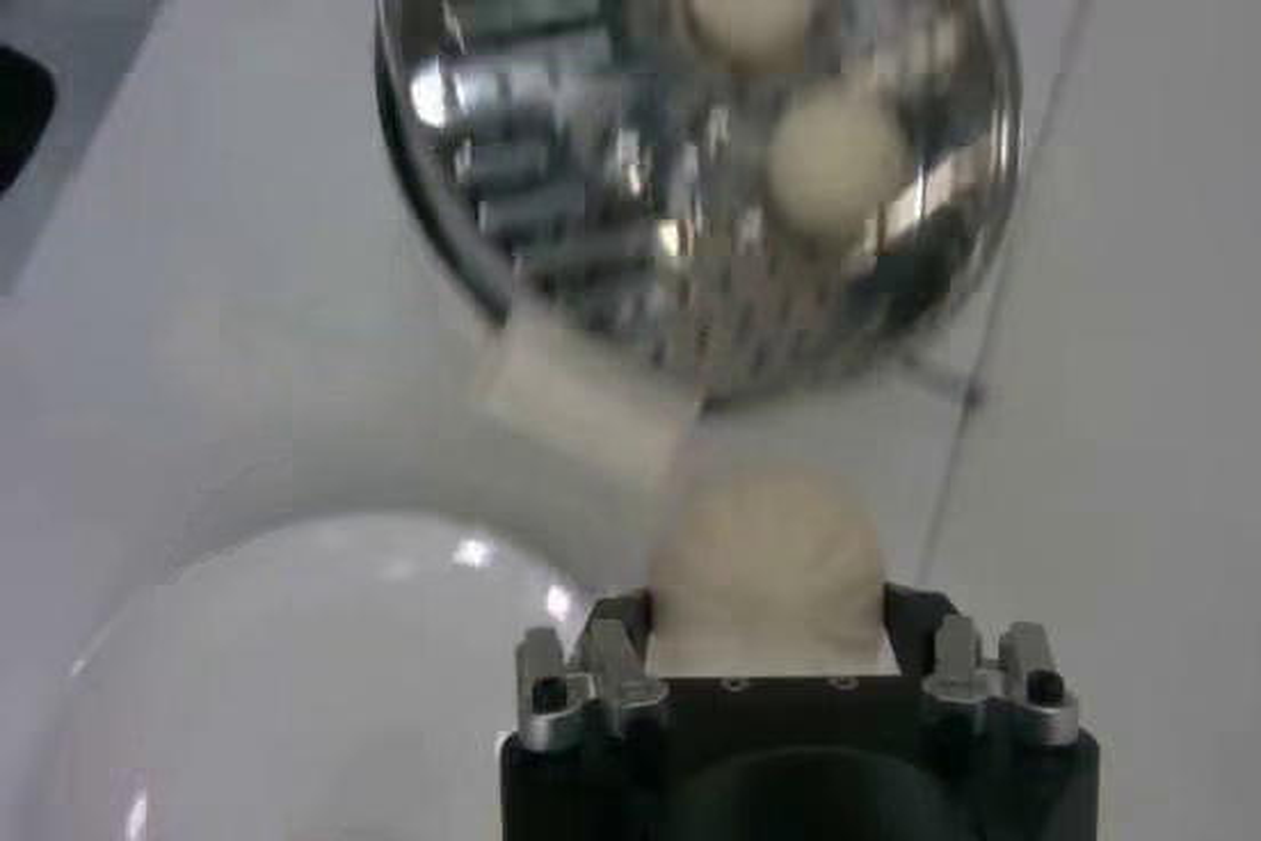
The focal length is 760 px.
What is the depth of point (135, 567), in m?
0.401
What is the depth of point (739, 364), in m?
0.385
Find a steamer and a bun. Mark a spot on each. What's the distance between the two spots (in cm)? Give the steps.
Steamer: at (526, 220), depth ≈ 34.3 cm
Bun: at (834, 156), depth ≈ 35.7 cm
Offset in the image plane ≈ 14.7 cm
Depth offset = 35.7 − 34.3 = 1.4 cm
Total distance = √(offset in the image plane² + depth offset²) = √(14.7² + 1.4²) = 14.8 cm
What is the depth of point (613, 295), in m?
0.359
